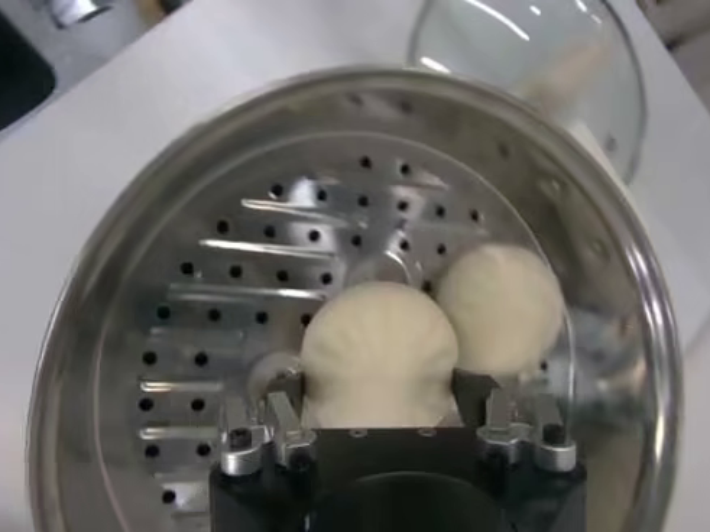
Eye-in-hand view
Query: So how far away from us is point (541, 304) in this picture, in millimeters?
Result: around 261 millimeters
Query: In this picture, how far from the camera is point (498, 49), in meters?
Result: around 0.483 meters
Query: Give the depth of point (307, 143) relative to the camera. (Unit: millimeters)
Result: around 266 millimeters
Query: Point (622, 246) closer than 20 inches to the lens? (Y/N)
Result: Y
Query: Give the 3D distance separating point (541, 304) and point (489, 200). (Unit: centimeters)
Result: around 7.6 centimeters
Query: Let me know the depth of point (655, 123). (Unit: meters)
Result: around 0.531 meters
